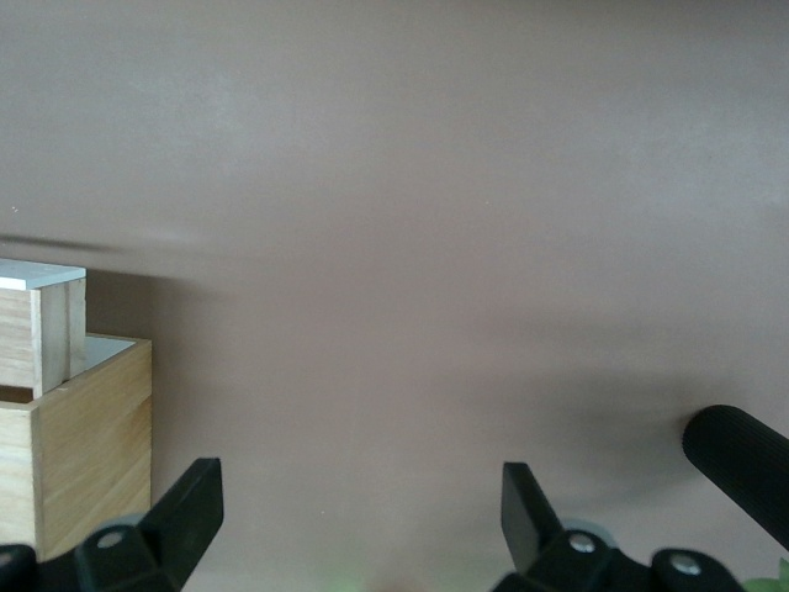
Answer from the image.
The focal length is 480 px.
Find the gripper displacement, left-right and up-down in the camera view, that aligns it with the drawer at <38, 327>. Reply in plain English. 30.0 cm left and 0.5 cm up, then it's aligned.
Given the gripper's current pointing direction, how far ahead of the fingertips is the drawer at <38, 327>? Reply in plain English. That'd be 25.3 cm.
